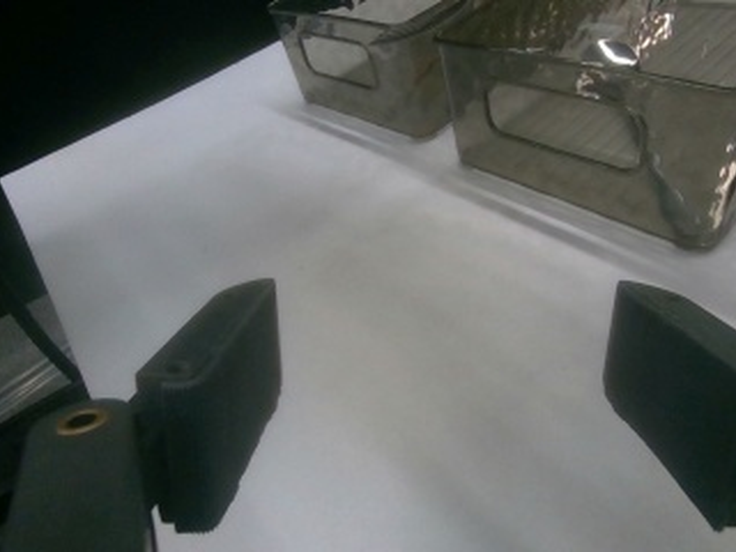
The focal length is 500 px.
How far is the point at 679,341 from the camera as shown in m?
0.075

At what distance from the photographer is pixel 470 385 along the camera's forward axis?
7.77 inches

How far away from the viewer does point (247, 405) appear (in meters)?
0.085

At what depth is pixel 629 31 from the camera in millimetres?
359

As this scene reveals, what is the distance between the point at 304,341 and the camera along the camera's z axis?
0.236 meters

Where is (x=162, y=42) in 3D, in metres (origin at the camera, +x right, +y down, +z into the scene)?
(-0.430, -0.490, 1.070)

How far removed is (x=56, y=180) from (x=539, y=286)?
16.08 inches

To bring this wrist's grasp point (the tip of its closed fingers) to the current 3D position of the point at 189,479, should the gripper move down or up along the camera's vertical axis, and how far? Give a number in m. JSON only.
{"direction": "down", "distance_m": 0.022}

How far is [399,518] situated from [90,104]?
1167 mm

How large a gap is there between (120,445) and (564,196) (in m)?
0.238

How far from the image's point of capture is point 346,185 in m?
0.320

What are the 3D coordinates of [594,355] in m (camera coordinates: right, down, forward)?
(0.089, 0.031, 0.191)

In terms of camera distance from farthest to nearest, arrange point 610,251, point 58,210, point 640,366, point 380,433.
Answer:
point 58,210
point 610,251
point 380,433
point 640,366

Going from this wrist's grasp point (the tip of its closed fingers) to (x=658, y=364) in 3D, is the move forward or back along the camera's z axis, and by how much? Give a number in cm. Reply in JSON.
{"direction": "back", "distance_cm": 3.2}

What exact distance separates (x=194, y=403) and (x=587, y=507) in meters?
0.141

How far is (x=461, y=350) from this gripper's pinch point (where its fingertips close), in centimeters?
10.4

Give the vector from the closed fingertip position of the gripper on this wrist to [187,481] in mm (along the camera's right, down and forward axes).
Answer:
(-40, 22, -41)

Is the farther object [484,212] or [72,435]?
[484,212]

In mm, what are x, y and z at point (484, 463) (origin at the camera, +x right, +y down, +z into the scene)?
(41, 66, 174)

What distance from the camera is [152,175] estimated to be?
1.302 ft

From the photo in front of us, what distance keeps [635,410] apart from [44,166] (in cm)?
51.6

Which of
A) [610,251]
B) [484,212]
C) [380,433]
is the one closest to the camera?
[380,433]

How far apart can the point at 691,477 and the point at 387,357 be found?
5.91 inches

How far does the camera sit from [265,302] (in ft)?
0.310

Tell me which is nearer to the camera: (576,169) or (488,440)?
(488,440)

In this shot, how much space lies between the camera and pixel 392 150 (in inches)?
13.18
